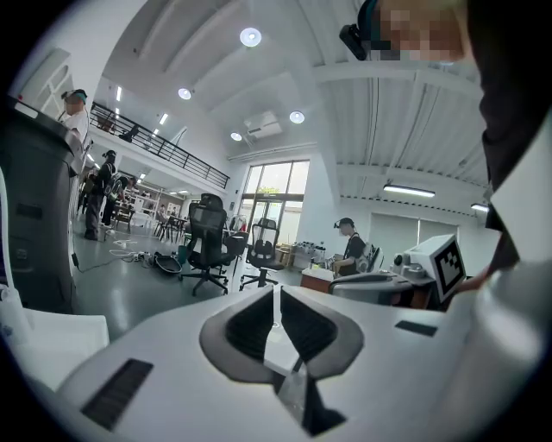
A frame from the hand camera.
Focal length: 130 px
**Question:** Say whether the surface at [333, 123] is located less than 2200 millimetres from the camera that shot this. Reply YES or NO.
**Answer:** YES

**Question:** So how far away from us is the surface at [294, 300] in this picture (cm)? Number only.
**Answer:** 8.7

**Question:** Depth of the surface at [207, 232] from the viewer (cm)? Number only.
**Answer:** 130.0

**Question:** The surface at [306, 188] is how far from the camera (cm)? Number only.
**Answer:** 469.5

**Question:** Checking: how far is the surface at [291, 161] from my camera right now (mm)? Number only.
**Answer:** 5537

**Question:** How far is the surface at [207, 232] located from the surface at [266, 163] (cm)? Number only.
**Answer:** 571.4

